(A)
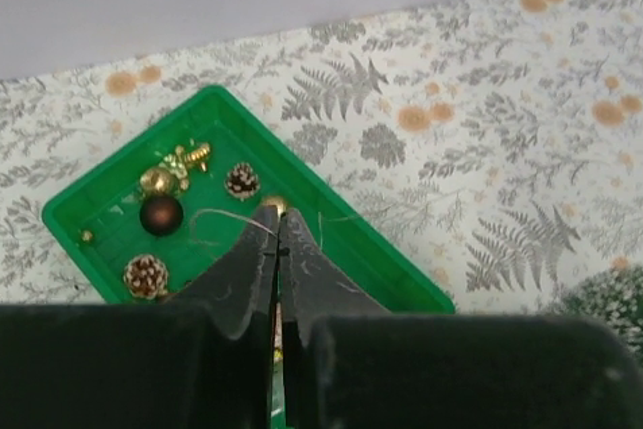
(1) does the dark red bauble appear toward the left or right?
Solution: Left.
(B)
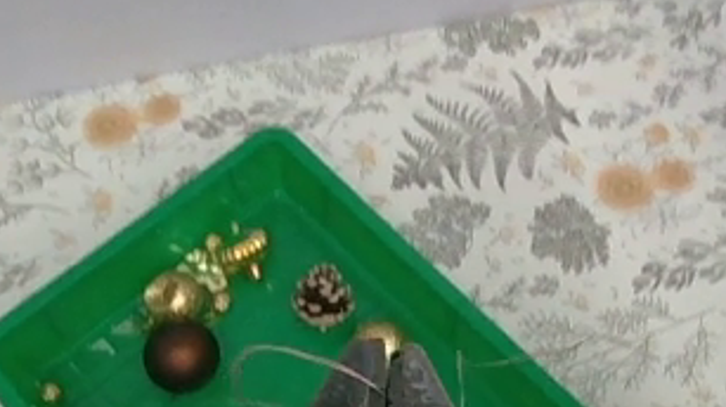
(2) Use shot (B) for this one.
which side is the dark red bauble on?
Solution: Left.
